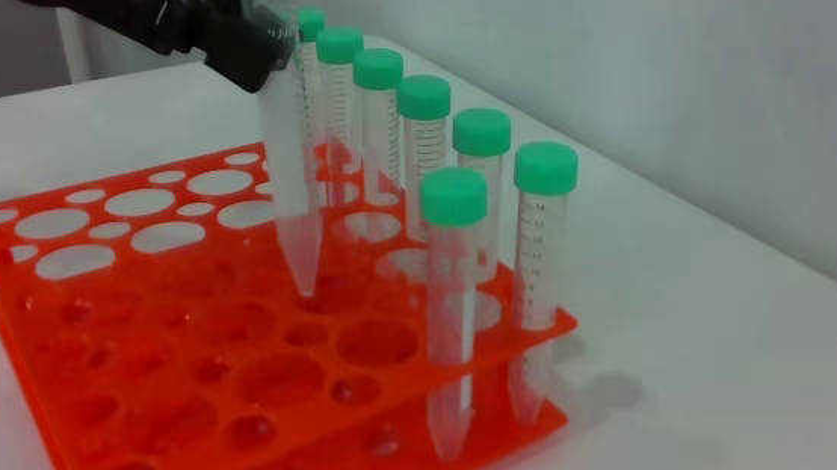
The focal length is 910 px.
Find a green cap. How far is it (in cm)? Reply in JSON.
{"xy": [454, 192], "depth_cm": 28.0}
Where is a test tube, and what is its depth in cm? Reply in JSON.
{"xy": [547, 166], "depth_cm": 30.0}
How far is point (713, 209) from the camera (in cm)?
54.8
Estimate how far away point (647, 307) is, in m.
0.456
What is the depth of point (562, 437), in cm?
37.2
